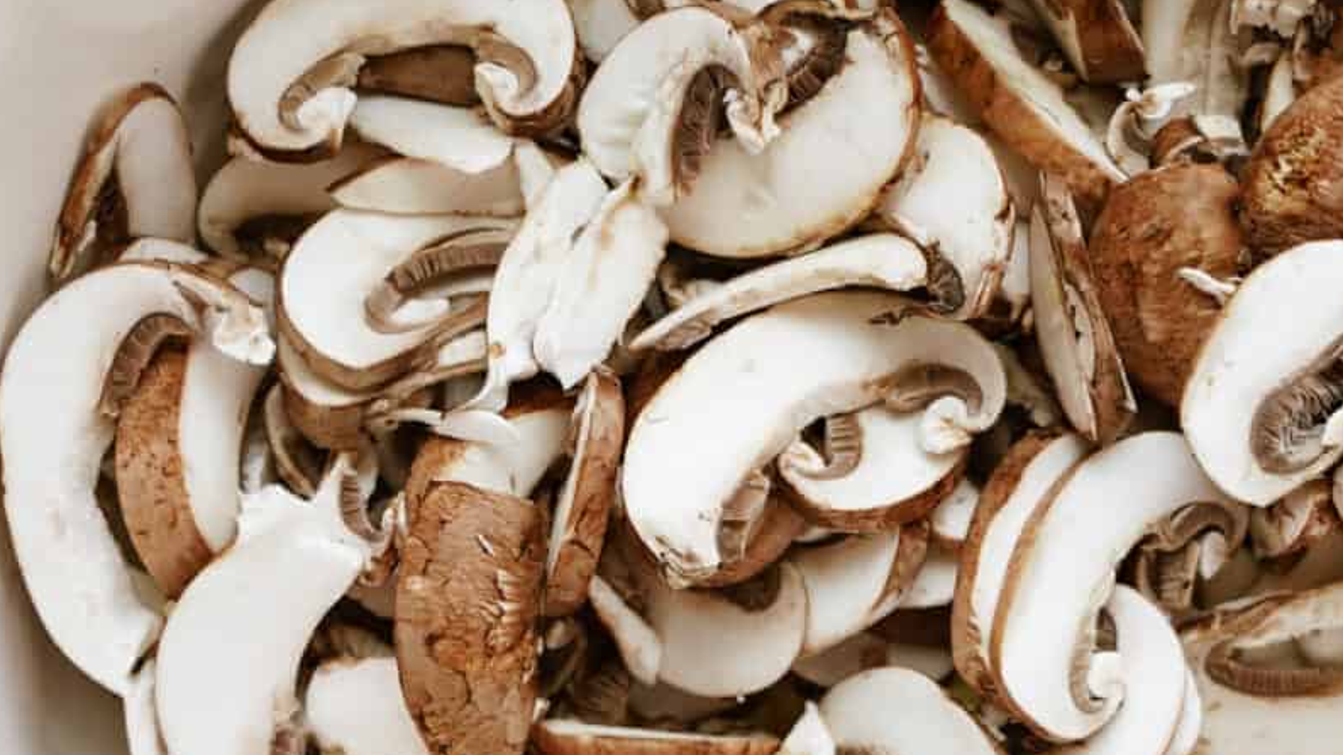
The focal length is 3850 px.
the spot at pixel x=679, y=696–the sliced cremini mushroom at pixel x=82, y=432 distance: 77 millimetres
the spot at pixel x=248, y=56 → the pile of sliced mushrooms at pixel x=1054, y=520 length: 107 millimetres
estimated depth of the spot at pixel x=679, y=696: 462 millimetres
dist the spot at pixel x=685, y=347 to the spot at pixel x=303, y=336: 44 millimetres
